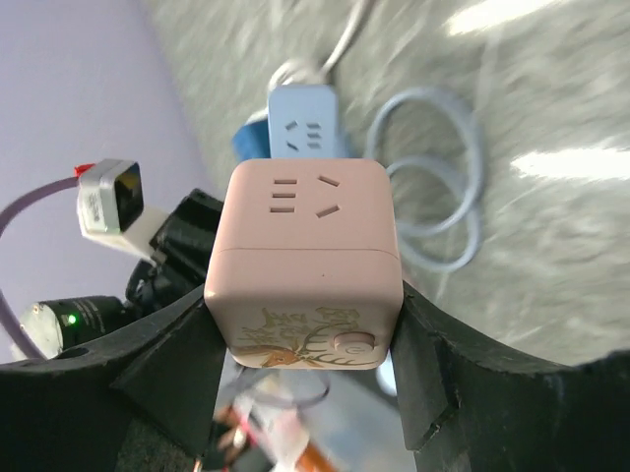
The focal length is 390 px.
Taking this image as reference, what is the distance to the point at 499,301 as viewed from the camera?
1.066ft

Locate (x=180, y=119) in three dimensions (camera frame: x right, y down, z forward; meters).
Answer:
(-0.310, -0.251, 0.842)

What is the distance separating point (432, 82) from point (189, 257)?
0.220 m

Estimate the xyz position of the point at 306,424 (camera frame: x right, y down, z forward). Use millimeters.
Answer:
(-44, 532, 1075)

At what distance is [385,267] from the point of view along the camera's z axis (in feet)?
0.367

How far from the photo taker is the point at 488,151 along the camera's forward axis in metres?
0.275

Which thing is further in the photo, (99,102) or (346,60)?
(99,102)

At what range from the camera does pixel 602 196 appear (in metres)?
0.226

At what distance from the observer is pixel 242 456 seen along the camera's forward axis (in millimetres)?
1511

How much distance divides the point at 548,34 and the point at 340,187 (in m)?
0.176

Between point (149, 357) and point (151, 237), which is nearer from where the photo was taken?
point (149, 357)

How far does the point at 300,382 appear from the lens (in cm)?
89.7

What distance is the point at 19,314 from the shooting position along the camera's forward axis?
0.731 metres

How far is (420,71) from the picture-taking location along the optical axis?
29.4 cm

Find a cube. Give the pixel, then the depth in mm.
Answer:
(303, 246), 116 mm

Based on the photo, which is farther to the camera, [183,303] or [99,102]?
[99,102]

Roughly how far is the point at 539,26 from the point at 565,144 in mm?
69

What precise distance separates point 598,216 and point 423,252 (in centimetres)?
16.3
